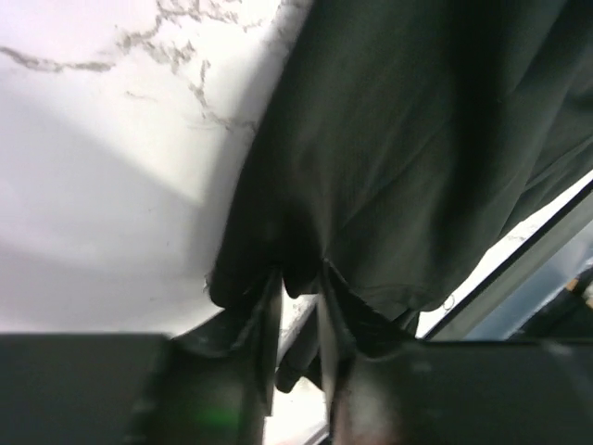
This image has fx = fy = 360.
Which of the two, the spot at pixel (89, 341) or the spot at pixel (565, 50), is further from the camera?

The spot at pixel (565, 50).

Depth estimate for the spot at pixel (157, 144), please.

About 89 mm.

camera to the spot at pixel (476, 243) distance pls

About 173 mm.

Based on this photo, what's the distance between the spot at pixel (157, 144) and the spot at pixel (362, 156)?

About 65 mm.

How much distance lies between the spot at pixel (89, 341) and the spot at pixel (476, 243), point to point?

About 173 mm.

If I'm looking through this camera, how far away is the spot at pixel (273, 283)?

About 120 mm.

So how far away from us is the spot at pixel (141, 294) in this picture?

About 118 mm.

